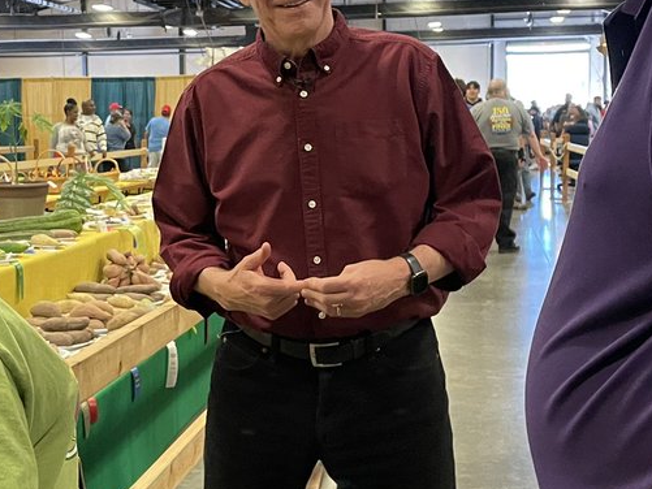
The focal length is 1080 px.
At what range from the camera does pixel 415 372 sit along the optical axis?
2.13 metres

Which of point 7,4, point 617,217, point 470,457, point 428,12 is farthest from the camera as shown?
point 7,4

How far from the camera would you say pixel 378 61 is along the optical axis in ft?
7.16

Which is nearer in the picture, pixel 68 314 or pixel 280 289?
pixel 280 289

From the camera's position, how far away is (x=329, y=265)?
2.14m

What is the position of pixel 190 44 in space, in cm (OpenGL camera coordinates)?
(-364, 536, -2859)

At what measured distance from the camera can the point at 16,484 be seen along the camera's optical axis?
1.05 m

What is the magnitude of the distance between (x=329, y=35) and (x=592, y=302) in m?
1.21

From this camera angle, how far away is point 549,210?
1597 centimetres

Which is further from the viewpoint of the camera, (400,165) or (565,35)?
(565,35)

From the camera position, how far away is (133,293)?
4592 millimetres

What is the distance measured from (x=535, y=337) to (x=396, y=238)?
0.90 m

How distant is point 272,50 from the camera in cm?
221

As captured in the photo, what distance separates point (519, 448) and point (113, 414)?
208 centimetres

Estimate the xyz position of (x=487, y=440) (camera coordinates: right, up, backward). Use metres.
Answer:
(0.75, -0.91, -5.17)

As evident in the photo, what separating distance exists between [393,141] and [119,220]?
377 centimetres

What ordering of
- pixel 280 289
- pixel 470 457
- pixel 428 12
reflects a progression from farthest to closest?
pixel 428 12
pixel 470 457
pixel 280 289

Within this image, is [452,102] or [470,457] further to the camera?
[470,457]

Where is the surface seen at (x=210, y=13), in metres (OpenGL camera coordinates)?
(-2.66, 5.30, -24.50)

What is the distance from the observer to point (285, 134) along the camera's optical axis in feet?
7.08

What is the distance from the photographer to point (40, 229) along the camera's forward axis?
4.99 m

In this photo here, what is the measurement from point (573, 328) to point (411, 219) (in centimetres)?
105

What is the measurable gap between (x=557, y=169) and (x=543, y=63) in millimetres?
8021
